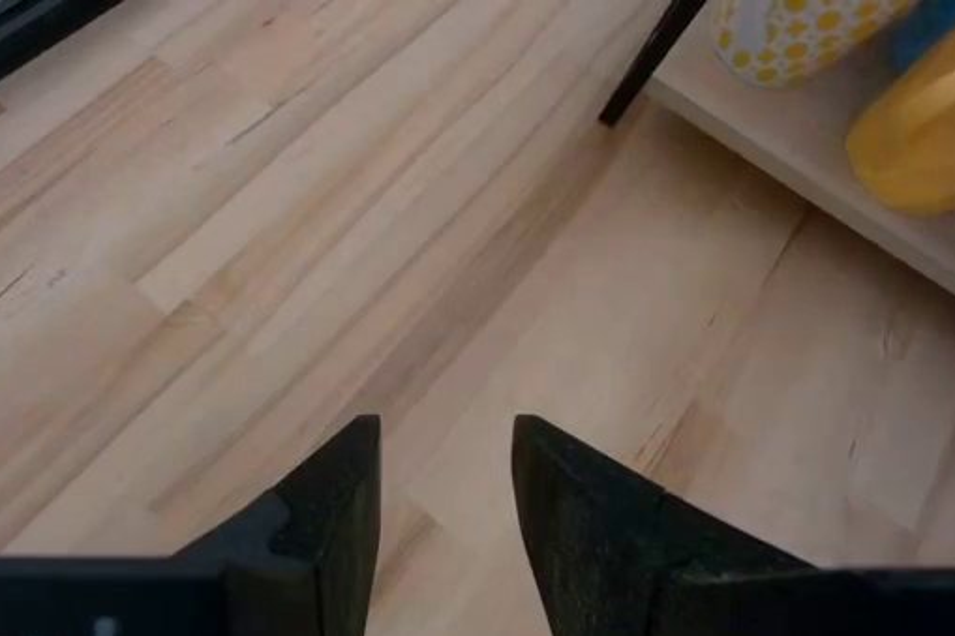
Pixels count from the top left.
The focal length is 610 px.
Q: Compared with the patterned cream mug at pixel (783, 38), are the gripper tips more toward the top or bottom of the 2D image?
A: Bottom.
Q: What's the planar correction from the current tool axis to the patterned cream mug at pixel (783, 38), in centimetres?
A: 18.7 centimetres to the right / 9.8 centimetres up.
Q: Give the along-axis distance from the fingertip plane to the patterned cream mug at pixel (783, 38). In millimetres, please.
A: 253 millimetres.
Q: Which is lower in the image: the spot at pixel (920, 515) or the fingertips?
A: The spot at pixel (920, 515).
